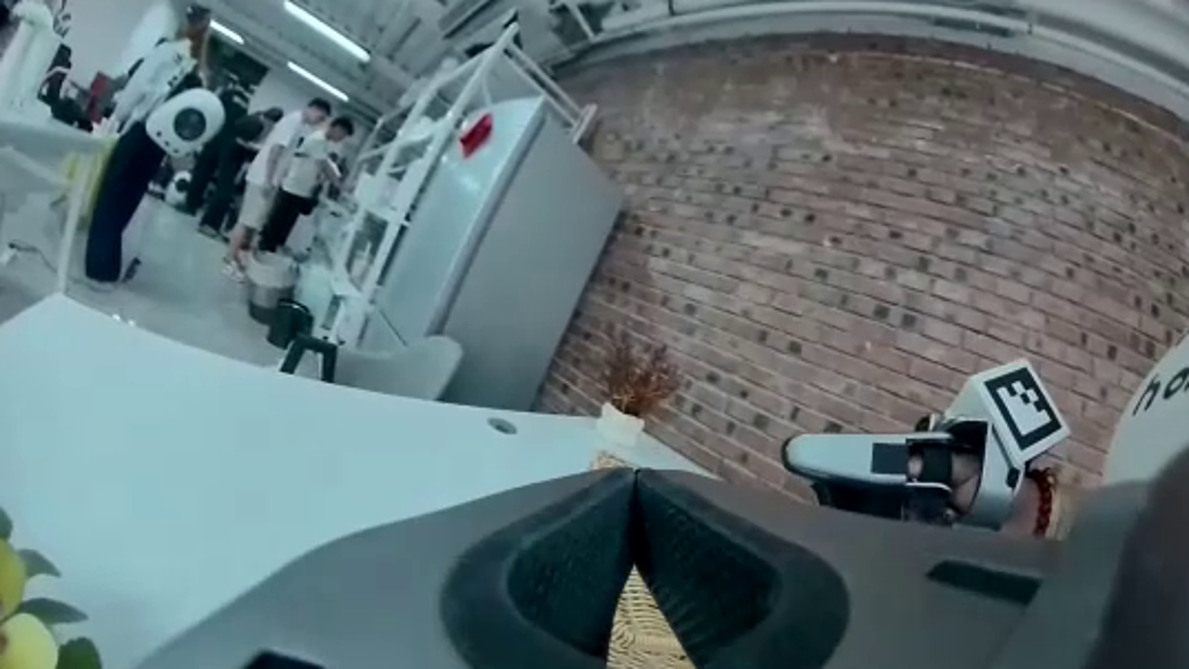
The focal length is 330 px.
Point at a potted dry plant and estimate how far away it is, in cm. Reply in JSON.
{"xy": [640, 379], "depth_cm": 72.4}
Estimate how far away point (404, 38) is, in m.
2.54
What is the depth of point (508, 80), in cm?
133.6
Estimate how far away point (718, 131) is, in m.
1.27
